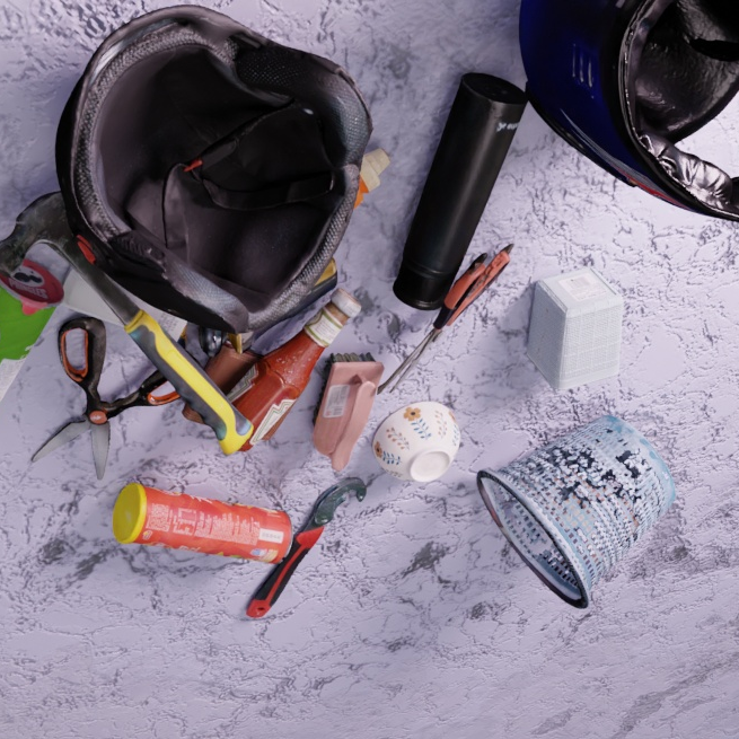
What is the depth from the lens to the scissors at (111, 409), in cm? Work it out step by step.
Opposite edges: (74, 316), (35, 461)
Physical size parallel to the image plane ≈ 16.0 cm
Size in pixels = √((74 - 35)² + (461 - 316)²) = 150 px
Focal length ≈ 1040 px
Distance from the camera = focal length · physical size / size in pixels = 1040 · 16.0 / 150 = 110.9 cm
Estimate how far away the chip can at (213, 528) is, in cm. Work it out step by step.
Opposite edges: (113, 511), (293, 535)
Physical size parallel to the image plane ≈ 22.0 cm
Size in pixels = √((293 - 113)² + (535 - 511)²) = 182 px
Distance from the camera = focal length · physical size / size in pixels = 1040 · 22.0 / 182 = 125.7 cm
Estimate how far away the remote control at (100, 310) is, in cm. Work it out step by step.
Opposite edges: (62, 285), (183, 334)
Physical size parallel to the image plane ≈ 12.9 cm
Size in pixels = √((183 - 62)² + (334 - 285)²) = 131 px
Distance from the camera = focal length · physical size / size in pixels = 1040 · 12.9 / 131 = 102.4 cm
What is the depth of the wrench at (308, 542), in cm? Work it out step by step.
Opposite edges: (360, 478), (245, 614)
Physical size parallel to the image plane ≈ 23.9 cm
Size in pixels = √((360 - 245)² + (614 - 478)²) = 178 px
Distance from the camera = focal length · physical size / size in pixels = 1040 · 23.9 / 178 = 139.6 cm
